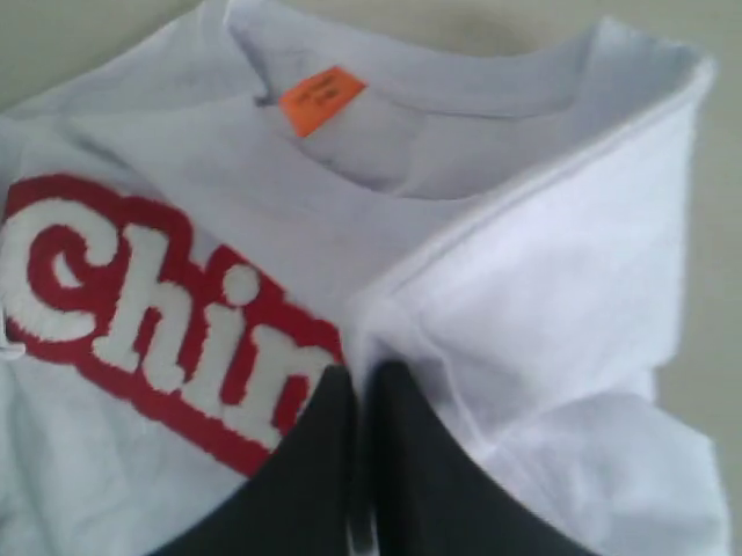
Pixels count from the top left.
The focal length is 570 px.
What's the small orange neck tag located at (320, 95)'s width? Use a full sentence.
The physical width of the small orange neck tag located at (320, 95) comes out to 1.8cm.
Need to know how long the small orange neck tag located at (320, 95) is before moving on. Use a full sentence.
The physical length of the small orange neck tag located at (320, 95) comes to roughly 3.2cm.
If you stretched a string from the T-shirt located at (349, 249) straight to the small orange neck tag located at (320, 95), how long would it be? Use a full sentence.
Taking depth into account, the T-shirt located at (349, 249) and the small orange neck tag located at (320, 95) are 6.6cm apart.
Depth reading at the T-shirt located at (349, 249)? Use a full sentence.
Looking through the camera, the T-shirt located at (349, 249) is about 21.1cm away.
